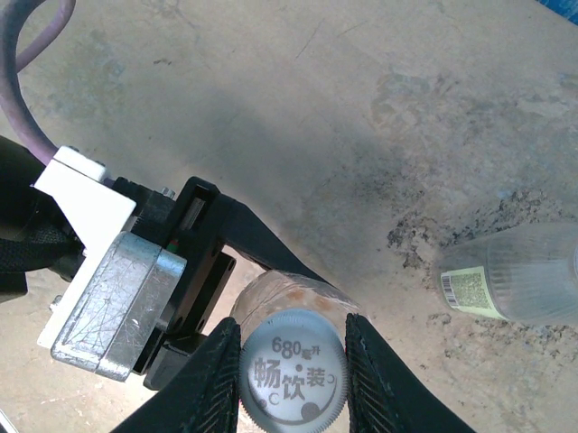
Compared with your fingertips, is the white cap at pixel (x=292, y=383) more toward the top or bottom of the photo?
bottom
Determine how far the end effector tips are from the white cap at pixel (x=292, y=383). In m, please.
0.012 m
